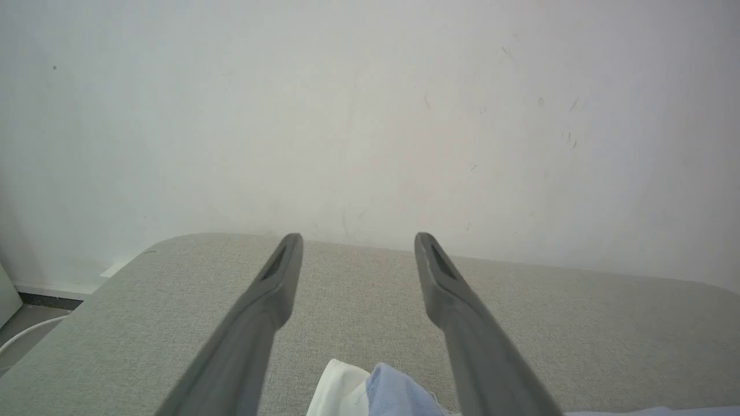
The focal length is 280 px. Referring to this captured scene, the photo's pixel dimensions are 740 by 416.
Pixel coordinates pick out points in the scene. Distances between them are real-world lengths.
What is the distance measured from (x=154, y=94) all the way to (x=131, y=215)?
0.964 ft

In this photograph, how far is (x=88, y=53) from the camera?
0.469 meters

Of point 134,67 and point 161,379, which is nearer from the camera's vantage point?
point 161,379

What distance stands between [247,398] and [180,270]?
1.258ft

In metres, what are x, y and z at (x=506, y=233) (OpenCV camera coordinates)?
(0.305, 0.068, 0.627)

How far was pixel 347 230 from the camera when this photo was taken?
636 mm

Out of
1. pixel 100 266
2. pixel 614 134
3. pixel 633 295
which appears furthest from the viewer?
pixel 100 266

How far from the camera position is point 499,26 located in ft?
1.466

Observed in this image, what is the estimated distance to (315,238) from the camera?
0.647 metres

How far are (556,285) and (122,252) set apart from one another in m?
0.911

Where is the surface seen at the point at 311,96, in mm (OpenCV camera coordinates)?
(-99, -188, 503)

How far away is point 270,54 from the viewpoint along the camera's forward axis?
0.472m

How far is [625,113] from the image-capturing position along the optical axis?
1.650ft

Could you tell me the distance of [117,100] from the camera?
0.508m

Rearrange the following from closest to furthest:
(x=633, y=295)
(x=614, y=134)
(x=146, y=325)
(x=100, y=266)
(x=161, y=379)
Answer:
(x=161, y=379)
(x=146, y=325)
(x=633, y=295)
(x=614, y=134)
(x=100, y=266)

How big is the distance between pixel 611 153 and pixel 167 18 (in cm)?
83.1

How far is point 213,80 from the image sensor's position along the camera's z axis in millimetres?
492

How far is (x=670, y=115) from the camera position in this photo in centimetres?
50.2

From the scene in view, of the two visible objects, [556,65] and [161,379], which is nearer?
[161,379]

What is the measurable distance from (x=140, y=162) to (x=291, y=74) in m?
0.366

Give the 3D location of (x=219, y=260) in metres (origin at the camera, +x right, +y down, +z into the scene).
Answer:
(-0.208, 0.081, 0.398)

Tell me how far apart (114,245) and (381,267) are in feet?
2.214
